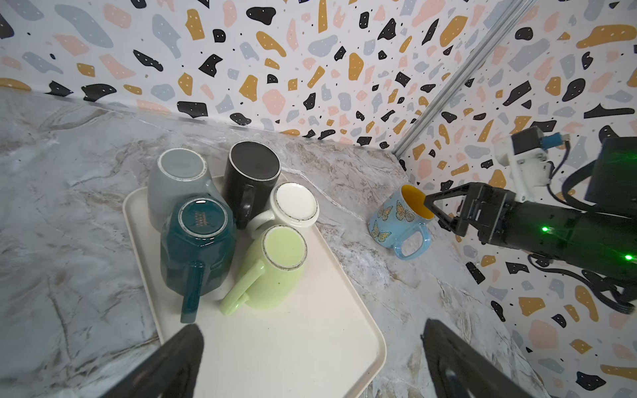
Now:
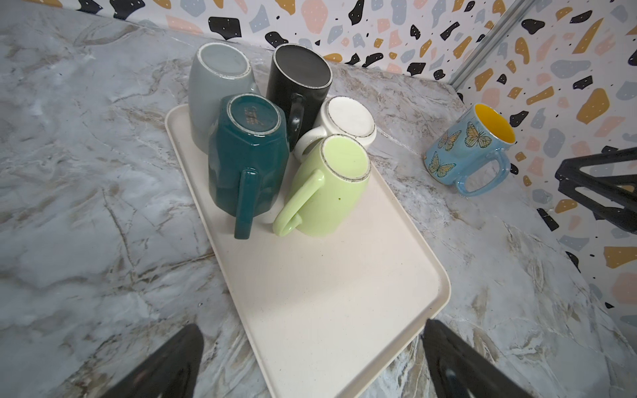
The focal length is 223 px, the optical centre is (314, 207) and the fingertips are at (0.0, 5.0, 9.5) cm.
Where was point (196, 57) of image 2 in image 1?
[157, 162]
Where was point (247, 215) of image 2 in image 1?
[193, 303]
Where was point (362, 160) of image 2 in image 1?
[299, 248]
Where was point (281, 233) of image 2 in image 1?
[228, 312]
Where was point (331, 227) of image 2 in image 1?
[277, 302]
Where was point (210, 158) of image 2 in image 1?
[161, 251]
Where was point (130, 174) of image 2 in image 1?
[80, 260]
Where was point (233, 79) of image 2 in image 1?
[189, 180]
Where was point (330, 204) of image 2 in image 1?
[271, 287]
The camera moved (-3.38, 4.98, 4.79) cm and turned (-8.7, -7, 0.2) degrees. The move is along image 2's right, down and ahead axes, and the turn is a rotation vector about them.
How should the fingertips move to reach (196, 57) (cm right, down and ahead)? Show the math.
In image 1: (157, 162)
Lens distortion: small, but non-square pixels can throw off triangulation
Estimated depth ≈ 21.4 cm
Right of the camera ≈ -11.3 cm
Down from the camera ≈ -13.5 cm
Offset = (right, down, depth) - fingertips = (-11.3, -13.5, 21.4) - (0.0, 5.0, 9.5) = (-11.3, -18.5, 11.9) cm
Would closing now pinch that exact spot? no
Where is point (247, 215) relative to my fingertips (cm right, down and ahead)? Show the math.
In image 1: (193, 303)
Lens distortion: small, but non-square pixels can throw off triangulation
Estimated depth ≈ 21.5 cm
Right of the camera = (x - centre x) × depth / focal length = (247 - 314) × 21.5 / 223 = -6.5 cm
Down from the camera = (y - centre y) × depth / focal length = (215 - 207) × 21.5 / 223 = 0.8 cm
Offset = (right, down, depth) - fingertips = (-6.5, 0.8, 21.5) - (0.0, 5.0, 9.5) = (-6.5, -4.2, 12.0) cm
Would closing now pinch that exact spot? no
